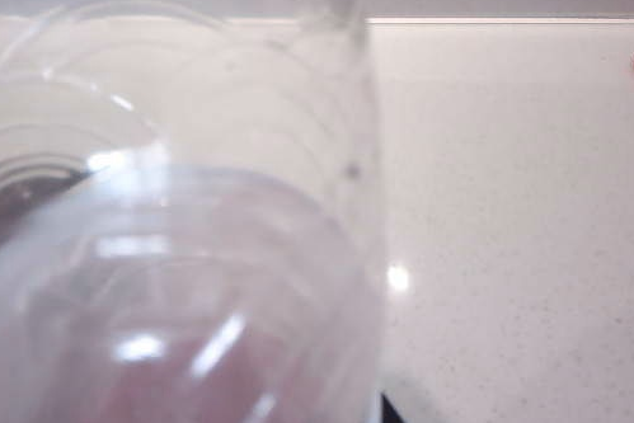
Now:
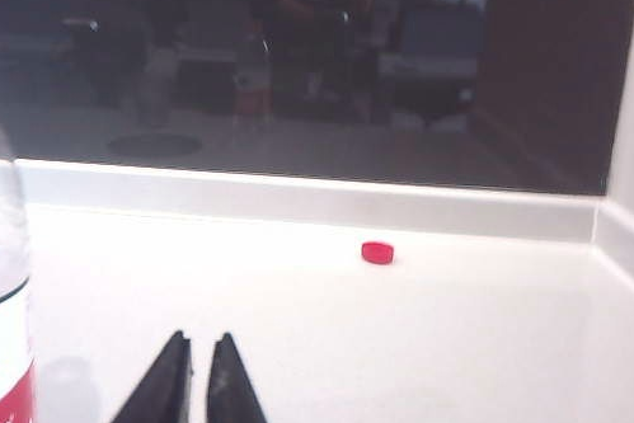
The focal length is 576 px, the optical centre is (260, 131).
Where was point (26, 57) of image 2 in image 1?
out of view
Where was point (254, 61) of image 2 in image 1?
out of view
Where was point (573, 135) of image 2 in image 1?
out of view
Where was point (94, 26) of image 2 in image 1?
out of view
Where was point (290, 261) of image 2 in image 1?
[523, 90]
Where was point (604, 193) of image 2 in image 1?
out of view
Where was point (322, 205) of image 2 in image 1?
out of view
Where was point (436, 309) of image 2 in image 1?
out of view
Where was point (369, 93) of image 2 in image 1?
out of view
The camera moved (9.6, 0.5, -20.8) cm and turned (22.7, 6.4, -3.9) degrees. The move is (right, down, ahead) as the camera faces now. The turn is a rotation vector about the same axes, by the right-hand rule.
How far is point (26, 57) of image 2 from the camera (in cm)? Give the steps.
Match in image 1: out of view, so can't triangulate
Depth by eye ≈ 68.0 cm
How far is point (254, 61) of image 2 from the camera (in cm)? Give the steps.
Match in image 1: out of view, so can't triangulate
Depth by eye ≈ 67.0 cm
